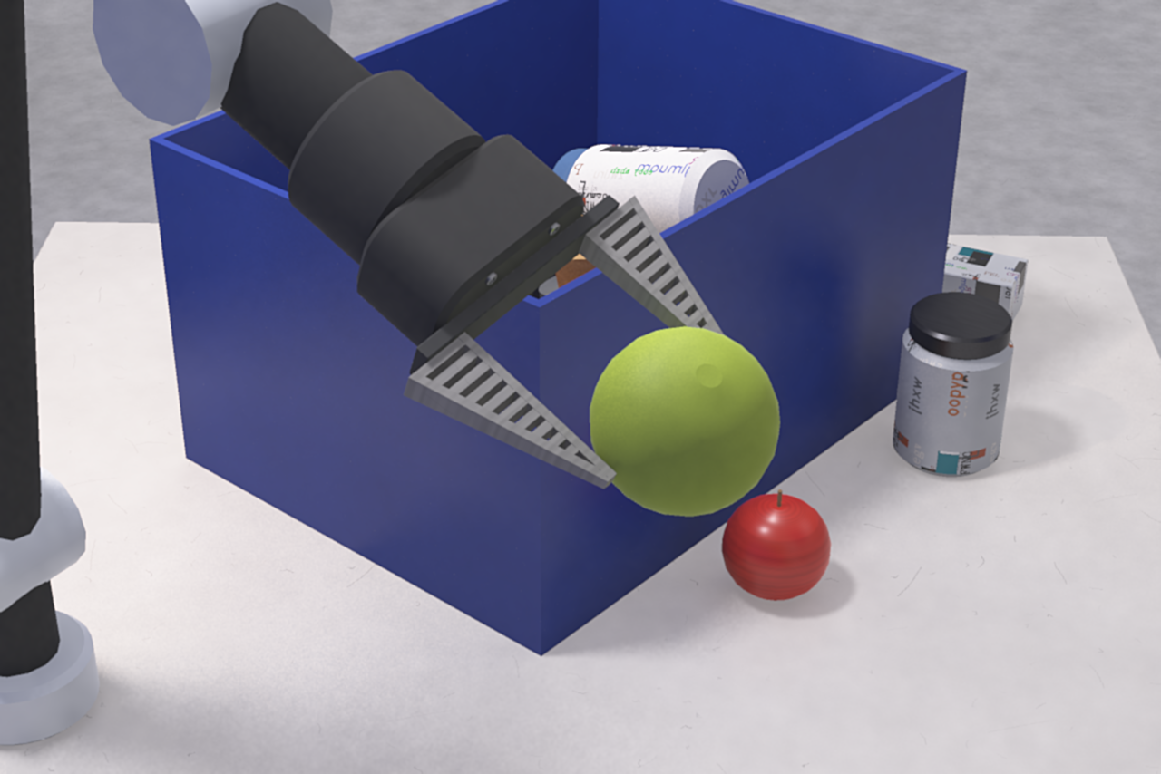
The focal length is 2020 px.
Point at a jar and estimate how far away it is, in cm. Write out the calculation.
Location: (953, 384)
Endpoints: (943, 476), (963, 292)
Apparent size = √((963 - 943)² + (476 - 292)²) = 185 px
Actual size ≈ 11.5 cm
Distance = focal length · actual size / apparent size = 2020 · 11.5 / 185 = 125.6 cm
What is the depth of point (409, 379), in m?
0.69
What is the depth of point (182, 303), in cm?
120.6
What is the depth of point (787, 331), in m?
1.20
